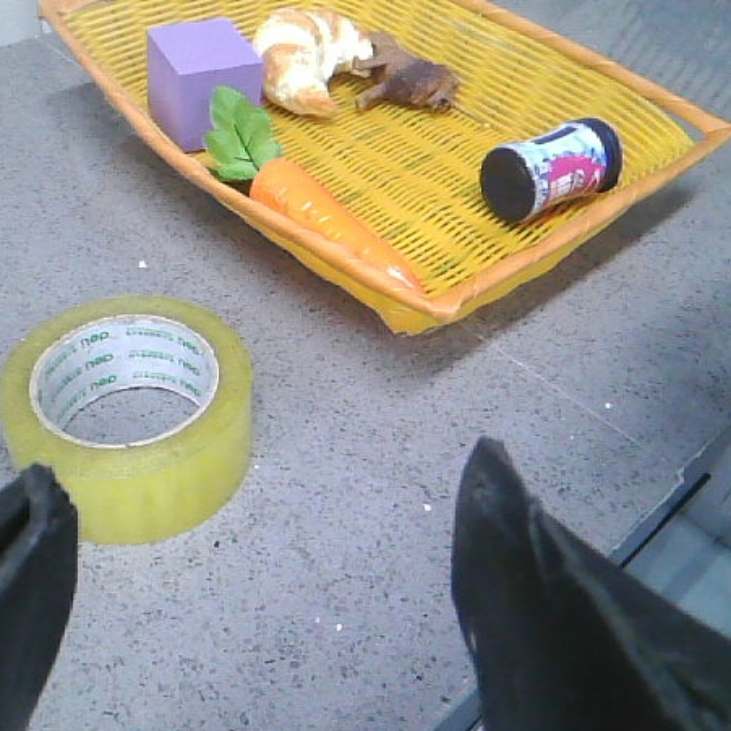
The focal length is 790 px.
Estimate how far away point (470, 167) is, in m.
0.555
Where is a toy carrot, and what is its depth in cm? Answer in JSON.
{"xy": [242, 146], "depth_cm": 50.2}
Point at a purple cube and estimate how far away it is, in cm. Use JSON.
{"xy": [195, 57], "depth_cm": 51.6}
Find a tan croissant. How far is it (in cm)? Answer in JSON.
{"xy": [303, 47], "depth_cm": 57.3}
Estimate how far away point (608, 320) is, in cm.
45.4
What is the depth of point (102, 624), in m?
0.318
